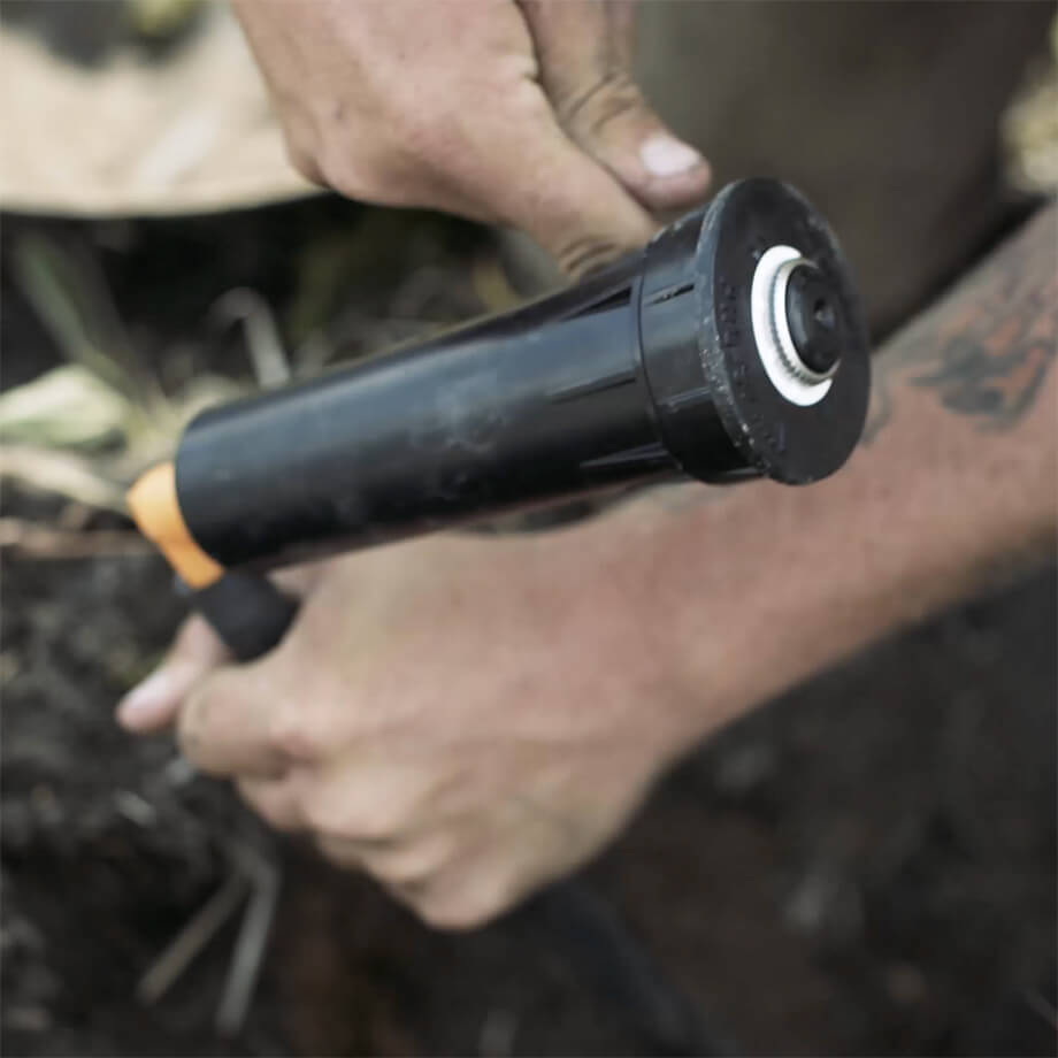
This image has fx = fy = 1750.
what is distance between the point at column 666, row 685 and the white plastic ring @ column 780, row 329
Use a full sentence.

The 3D distance between the point at column 666, row 685 and the white plastic ring @ column 780, row 329 comes to 4.5 in.

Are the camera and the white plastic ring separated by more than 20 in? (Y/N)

N

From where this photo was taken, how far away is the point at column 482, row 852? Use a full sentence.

The point at column 482, row 852 appears at a camera distance of 15.8 in.

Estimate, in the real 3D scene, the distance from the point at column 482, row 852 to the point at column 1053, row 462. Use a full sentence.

The vector from the point at column 482, row 852 to the point at column 1053, row 462 has a length of 6.1 in.

